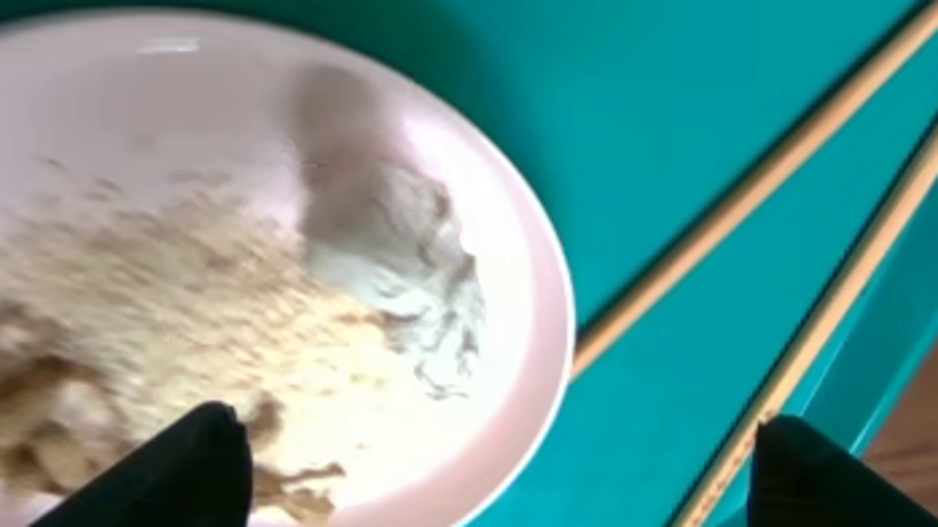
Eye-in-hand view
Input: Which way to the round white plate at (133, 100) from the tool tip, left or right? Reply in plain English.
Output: I'd say left.
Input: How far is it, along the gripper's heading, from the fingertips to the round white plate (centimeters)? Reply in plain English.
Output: 10.4 cm from the fingertips.
